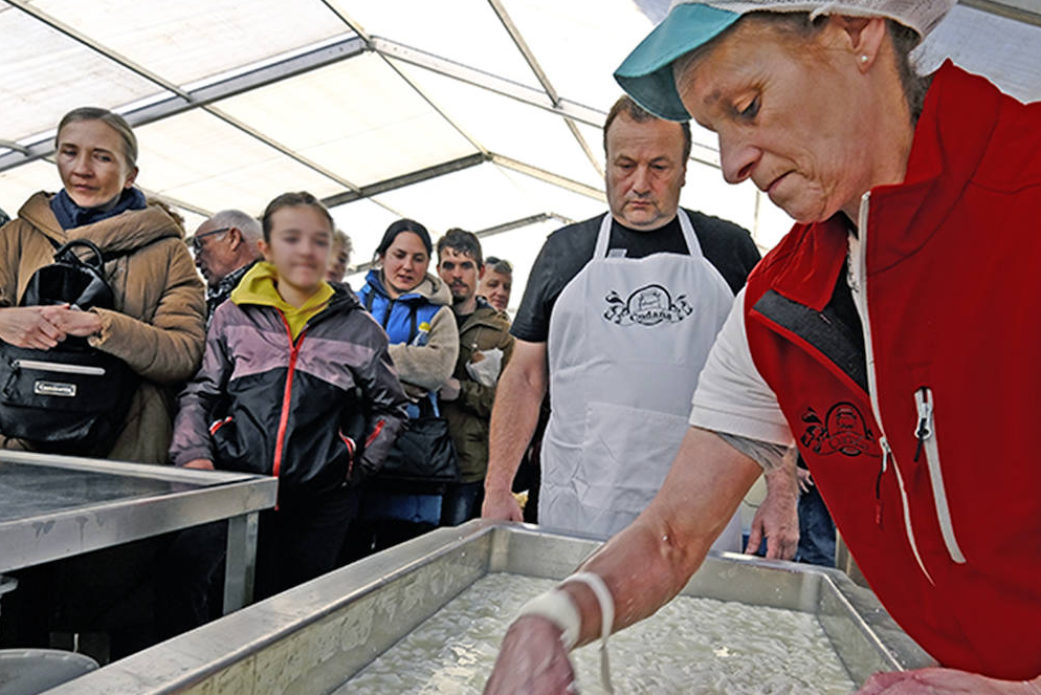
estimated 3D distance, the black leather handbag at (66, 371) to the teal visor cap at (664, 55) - 136cm.
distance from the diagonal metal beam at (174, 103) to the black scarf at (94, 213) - 326cm.
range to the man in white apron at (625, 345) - 186cm.
